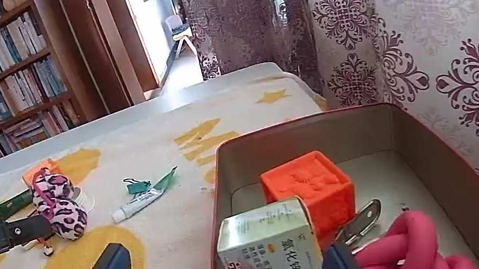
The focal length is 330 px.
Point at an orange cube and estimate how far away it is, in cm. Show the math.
Position in the image: (310, 177)
Endpoints: (279, 165), (347, 221)
Size in the image = sqrt((347 - 279)**2 + (221 - 165)**2) = 88 px
Real size ~ 6.6 cm
Depth = focal length * real size / size in the image = 330 * 6.6 / 88 = 24.8 cm
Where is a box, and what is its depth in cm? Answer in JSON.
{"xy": [269, 251], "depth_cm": 16.2}
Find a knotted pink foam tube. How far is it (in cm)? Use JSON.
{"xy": [411, 237], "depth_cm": 15.0}
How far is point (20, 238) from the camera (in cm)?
20.9
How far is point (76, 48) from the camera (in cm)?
147.2
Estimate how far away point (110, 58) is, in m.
1.554
